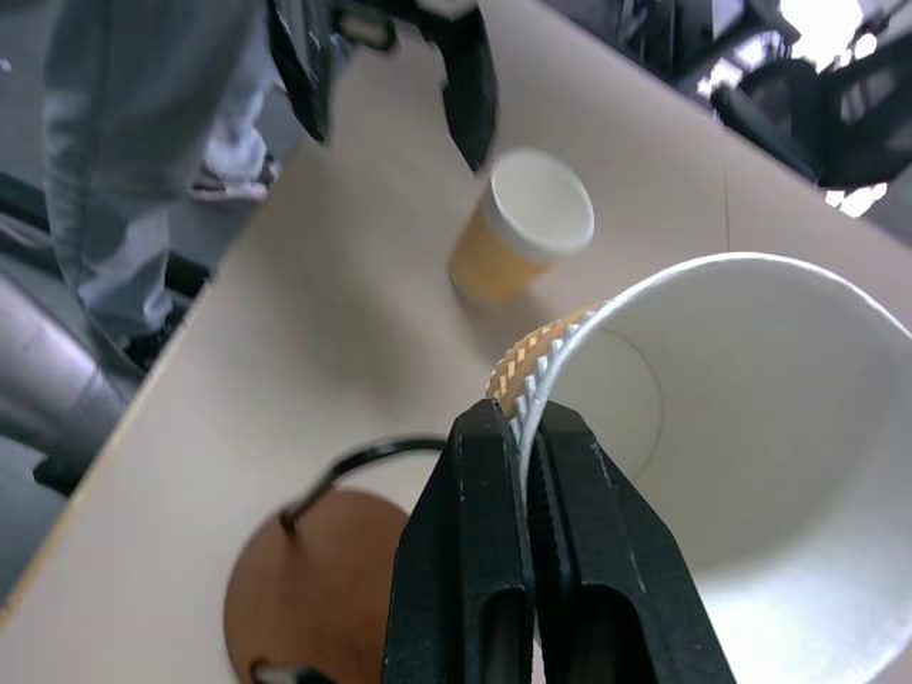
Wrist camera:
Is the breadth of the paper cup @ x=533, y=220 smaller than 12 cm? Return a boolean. True
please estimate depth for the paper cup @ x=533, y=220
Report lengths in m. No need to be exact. 0.33 m
